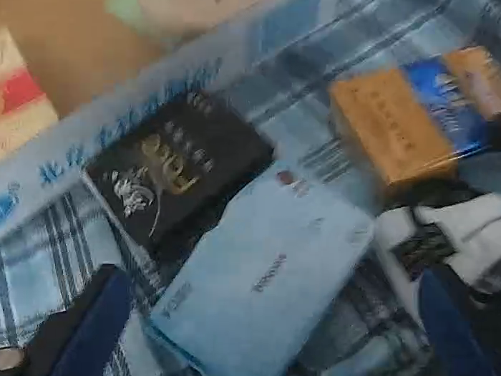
[INFO] range to the black packet at [169, 176]: 0.160 m
[INFO] width (the light blue Babycare wipes pack at [260, 280]): 0.045 m
